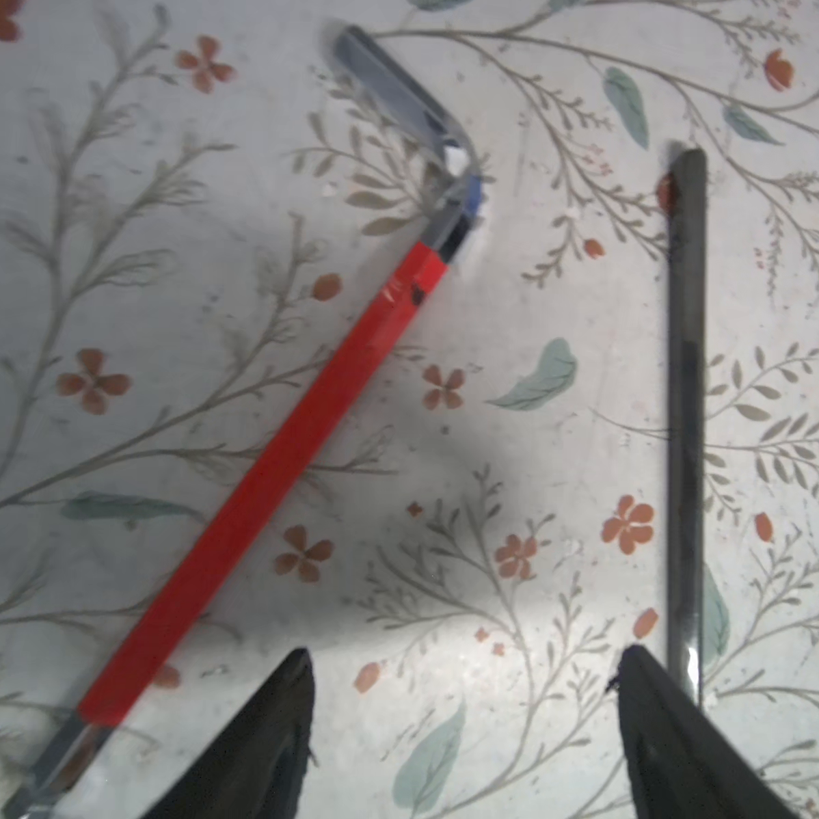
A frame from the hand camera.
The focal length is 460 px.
If a plate must go to the right of both the black hex key seen at column 686, row 426 and the red-sleeved hex key seen at column 264, row 482 in the image, which one must it go beside, the red-sleeved hex key seen at column 264, row 482 or the black hex key seen at column 686, row 426?
(A) the black hex key
(B) the red-sleeved hex key
Answer: A
If the red-sleeved hex key seen at column 264, row 482 were turned to face the black hex key seen at column 686, row 426, would it be facing to the right or left in the photo?
(A) right
(B) left
Answer: A
